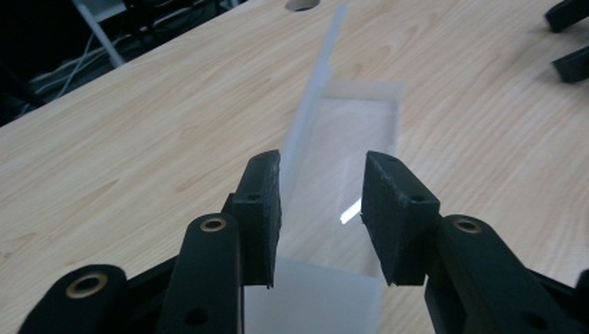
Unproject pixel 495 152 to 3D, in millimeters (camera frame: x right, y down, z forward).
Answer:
(147, -10, 218)

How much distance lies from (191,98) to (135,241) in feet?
0.53

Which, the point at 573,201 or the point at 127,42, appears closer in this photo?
the point at 573,201

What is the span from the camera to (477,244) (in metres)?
0.06

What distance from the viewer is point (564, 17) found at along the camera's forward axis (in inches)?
11.07

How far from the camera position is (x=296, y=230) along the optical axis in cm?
20.5

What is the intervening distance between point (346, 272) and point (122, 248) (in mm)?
162

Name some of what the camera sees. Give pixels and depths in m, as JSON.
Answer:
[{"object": "box", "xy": [347, 139], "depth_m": 0.247}]

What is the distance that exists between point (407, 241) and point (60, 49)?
6.254 feet

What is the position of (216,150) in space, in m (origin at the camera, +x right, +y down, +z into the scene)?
(-0.068, -0.014, 0.265)

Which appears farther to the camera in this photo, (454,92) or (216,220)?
(454,92)

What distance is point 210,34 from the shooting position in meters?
0.40

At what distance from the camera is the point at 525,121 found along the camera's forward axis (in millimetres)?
230

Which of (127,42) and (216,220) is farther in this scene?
(127,42)

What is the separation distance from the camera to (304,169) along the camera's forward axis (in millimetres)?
236

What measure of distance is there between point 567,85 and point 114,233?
1.255 feet

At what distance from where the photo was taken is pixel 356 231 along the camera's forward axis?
0.648 ft

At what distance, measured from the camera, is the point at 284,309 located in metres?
0.18
